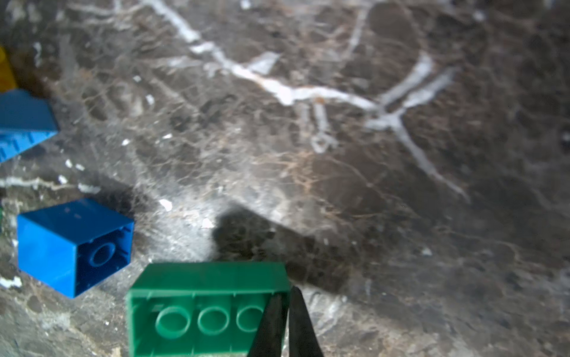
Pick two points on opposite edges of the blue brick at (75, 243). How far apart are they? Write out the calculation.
Physical span: about 4.9 cm
Edges: (66, 203), (87, 289)
Span in the image = sqrt((87 - 66)^2 + (289 - 203)^2) = 89 px
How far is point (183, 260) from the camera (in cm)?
12.4
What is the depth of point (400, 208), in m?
0.091
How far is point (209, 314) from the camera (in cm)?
8.5
